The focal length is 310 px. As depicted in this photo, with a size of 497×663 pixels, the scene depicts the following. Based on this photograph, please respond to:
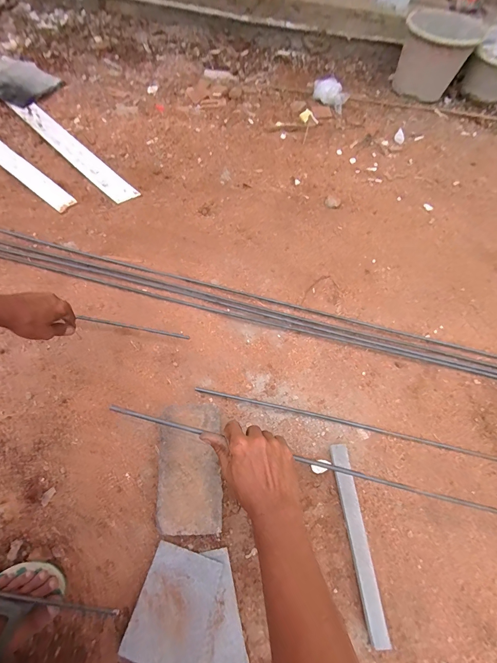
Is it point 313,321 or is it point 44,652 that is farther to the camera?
point 313,321

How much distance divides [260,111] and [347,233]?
2.203 feet

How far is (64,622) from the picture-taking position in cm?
40.5

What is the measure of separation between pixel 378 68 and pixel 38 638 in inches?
83.99

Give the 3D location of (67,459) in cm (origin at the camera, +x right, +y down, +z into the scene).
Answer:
(-33.6, 23.9, 52.8)

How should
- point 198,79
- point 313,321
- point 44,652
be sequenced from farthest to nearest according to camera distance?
point 198,79
point 313,321
point 44,652

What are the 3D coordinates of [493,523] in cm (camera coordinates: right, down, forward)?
(42.0, 33.7, 53.5)

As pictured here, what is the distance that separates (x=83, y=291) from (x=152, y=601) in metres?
0.66

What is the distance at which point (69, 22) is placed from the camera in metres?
1.49

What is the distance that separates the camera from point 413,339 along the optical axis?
763 millimetres

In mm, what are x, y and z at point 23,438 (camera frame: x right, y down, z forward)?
(-422, 203, 534)

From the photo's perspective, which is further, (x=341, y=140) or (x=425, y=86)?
(x=425, y=86)

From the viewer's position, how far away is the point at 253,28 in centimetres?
154.4

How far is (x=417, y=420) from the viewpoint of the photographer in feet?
2.11

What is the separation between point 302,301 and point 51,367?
1.933 ft

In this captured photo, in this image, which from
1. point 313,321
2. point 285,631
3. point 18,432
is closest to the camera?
point 285,631

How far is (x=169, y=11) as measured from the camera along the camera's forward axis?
157.4 centimetres

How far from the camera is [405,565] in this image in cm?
49.0

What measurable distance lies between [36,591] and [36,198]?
1003 mm

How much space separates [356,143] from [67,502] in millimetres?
1398

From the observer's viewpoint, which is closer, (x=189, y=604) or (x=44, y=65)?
(x=189, y=604)

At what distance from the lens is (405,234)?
968 millimetres

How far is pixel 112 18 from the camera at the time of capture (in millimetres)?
1533
